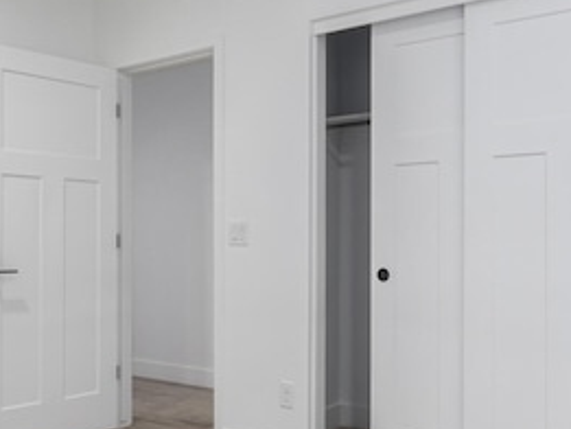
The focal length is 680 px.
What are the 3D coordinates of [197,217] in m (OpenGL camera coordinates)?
(-0.68, -0.03, -5.34)

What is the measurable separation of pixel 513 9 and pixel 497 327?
1.26 meters

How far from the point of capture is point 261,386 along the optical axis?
131 inches

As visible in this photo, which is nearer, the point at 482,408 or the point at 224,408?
the point at 482,408

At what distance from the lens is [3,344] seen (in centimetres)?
352

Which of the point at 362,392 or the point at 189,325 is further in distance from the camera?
the point at 189,325

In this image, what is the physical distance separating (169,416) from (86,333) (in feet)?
2.77

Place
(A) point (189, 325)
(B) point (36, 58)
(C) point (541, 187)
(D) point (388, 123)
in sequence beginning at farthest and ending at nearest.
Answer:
(A) point (189, 325)
(B) point (36, 58)
(D) point (388, 123)
(C) point (541, 187)

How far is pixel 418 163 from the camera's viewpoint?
116 inches

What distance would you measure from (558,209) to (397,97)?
89cm

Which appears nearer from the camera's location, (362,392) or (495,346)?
(495,346)

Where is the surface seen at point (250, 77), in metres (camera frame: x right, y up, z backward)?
(-0.17, 0.68, -3.42)

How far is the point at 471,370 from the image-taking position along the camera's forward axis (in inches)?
108

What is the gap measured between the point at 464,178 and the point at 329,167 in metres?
1.35

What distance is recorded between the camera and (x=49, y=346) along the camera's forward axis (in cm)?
369

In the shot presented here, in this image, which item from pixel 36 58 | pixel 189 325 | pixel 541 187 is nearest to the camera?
pixel 541 187

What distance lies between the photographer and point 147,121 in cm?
559

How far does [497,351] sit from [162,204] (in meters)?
3.48

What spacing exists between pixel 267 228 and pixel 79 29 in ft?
6.06

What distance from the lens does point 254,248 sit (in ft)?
11.1

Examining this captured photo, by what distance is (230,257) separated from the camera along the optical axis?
347 cm

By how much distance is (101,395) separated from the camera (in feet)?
12.8

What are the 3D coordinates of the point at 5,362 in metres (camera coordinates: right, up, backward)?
(-1.42, -0.76, -3.52)
